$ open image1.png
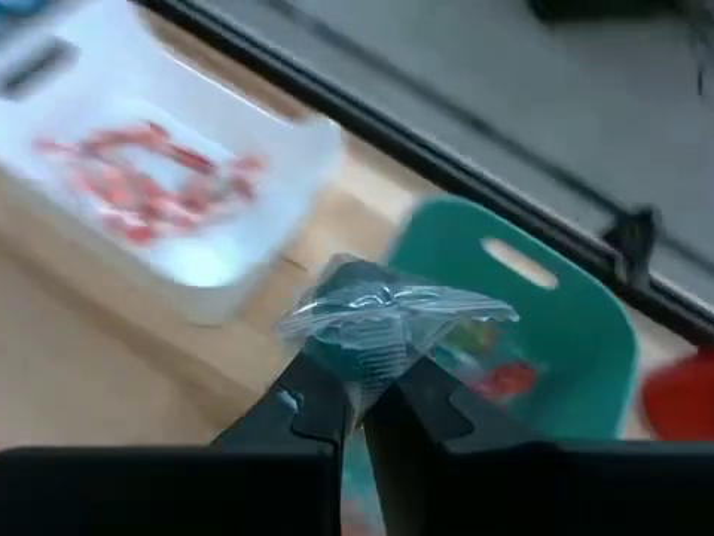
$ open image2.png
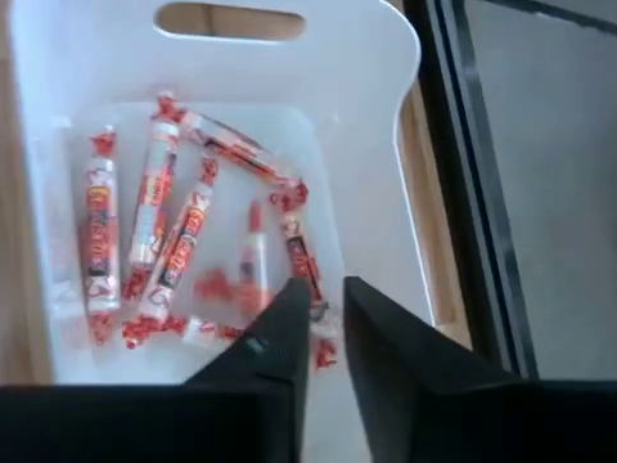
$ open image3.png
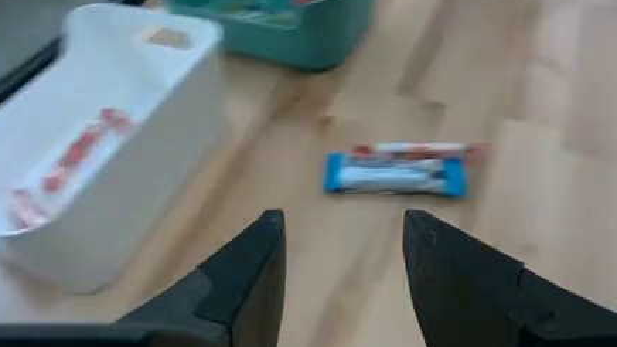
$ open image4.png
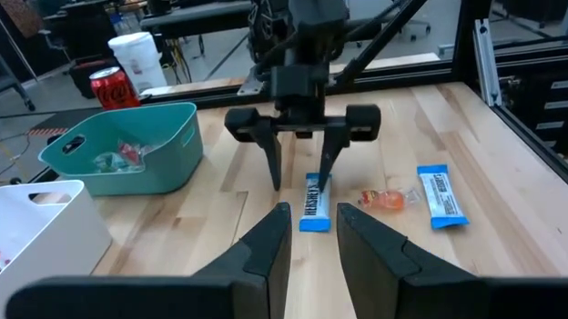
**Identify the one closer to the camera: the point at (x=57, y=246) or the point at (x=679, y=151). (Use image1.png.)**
The point at (x=57, y=246).

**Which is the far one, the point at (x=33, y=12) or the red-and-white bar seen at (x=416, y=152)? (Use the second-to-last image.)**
The point at (x=33, y=12).

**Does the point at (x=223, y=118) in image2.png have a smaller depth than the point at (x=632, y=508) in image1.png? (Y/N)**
N.

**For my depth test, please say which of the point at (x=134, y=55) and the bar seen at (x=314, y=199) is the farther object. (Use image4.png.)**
The point at (x=134, y=55).

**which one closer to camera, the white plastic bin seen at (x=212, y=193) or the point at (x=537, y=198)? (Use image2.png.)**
The white plastic bin seen at (x=212, y=193).

